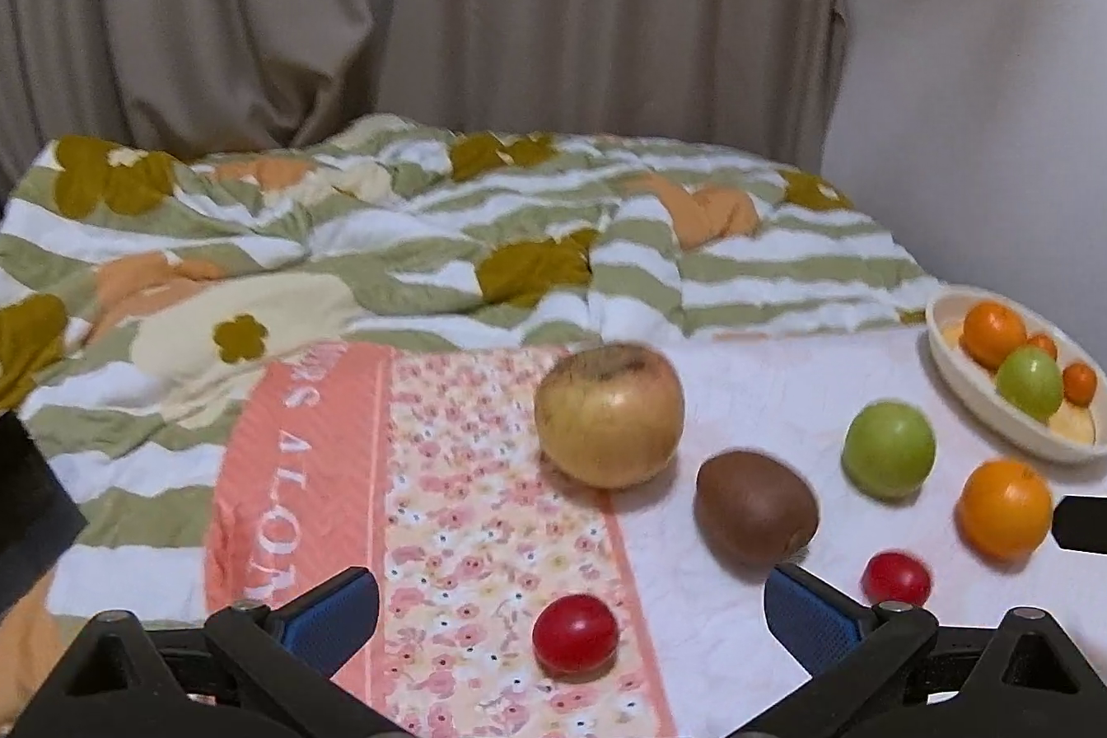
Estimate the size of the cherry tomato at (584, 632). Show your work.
Real size ≈ 3.3 cm
Endpoints: (532, 640), (618, 628)
Size in pixels = √((618 − 532)² + (640 − 628)²) = 87 px
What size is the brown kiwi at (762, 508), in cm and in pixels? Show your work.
Real size ≈ 5.7 cm
Endpoints: (694, 508), (818, 508)
Size in pixels = 818 − 694 = 124 px
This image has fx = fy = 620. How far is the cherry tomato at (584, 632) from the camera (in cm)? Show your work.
Depth = focal length × real size / size in pixels = 620 × 3.3 / 87 = 23.5 cm
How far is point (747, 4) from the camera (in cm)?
119.7
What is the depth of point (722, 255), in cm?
90.9
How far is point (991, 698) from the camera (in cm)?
6.2
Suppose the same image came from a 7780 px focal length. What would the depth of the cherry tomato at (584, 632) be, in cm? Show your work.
Depth = focal length × real size / size in pixels = 7780 × 3.3 / 87 = 295.1 cm
